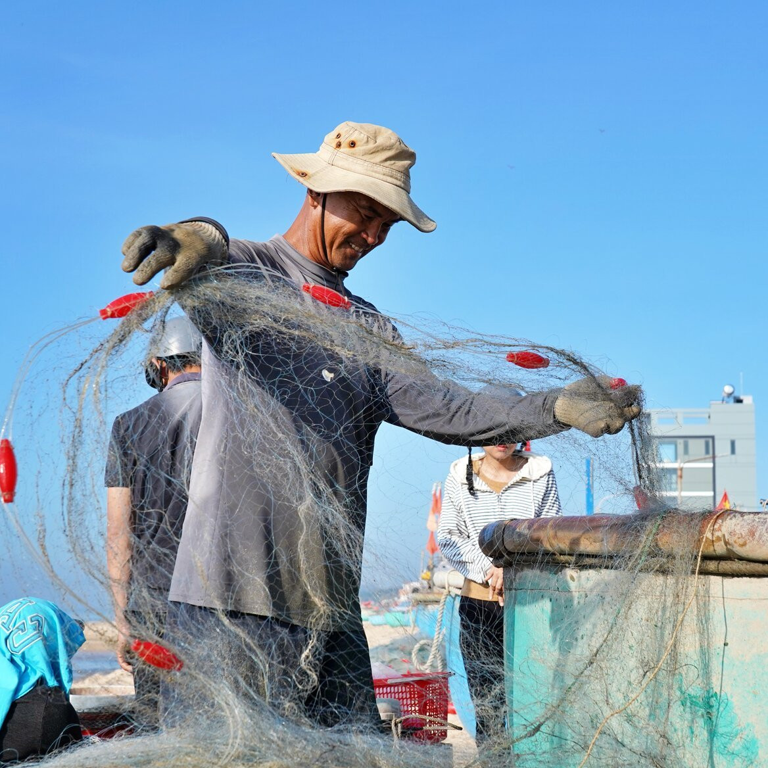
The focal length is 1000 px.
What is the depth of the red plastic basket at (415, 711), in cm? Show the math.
Edges: (375, 696), (448, 696)
Actual span ≈ 30.1 cm
Span in pixels = 448 − 375 = 73 px
Depth = focal length × actual span ÷ span in pixels = 1000 × 30.1 ÷ 73 = 412.3 cm
